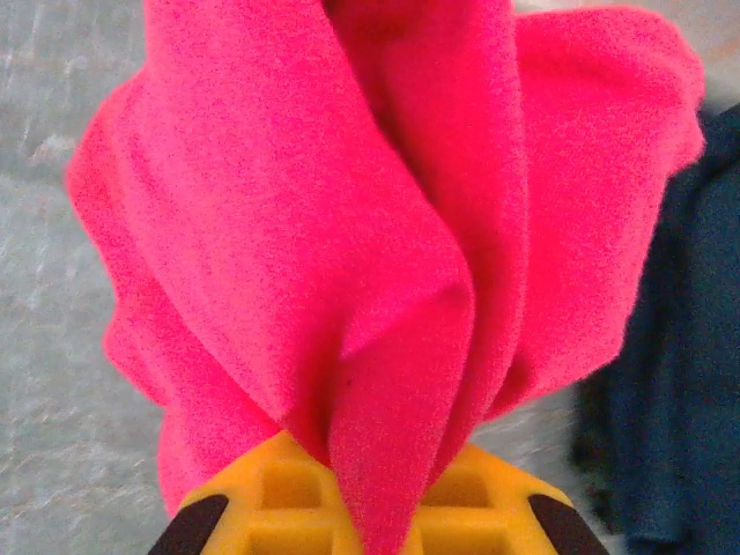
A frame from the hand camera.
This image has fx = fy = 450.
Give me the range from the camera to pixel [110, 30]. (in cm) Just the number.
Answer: 20.5
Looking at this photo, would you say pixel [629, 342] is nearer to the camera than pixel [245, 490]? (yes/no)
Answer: no
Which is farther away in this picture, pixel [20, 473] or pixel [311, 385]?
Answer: pixel [20, 473]
